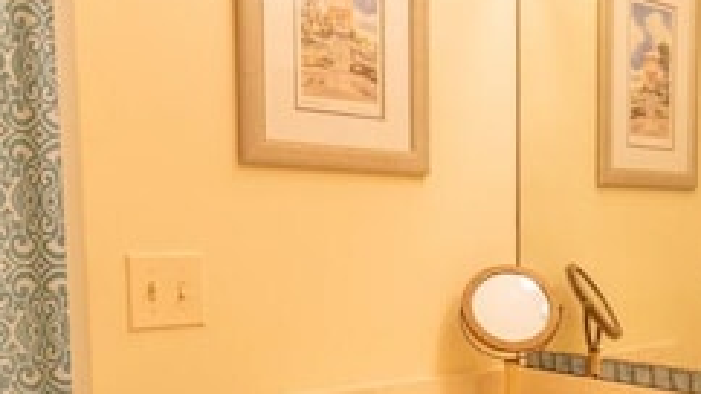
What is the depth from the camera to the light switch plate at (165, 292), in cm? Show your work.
Edge pixels: (126, 292), (204, 292)
Actual span across the view ≈ 12.1 cm
Span in the image = 204 − 126 = 78 px
Focal length ≈ 820 px
Distance = focal length × actual span ÷ span in the image = 820 × 12.1 ÷ 78 = 127.2 cm
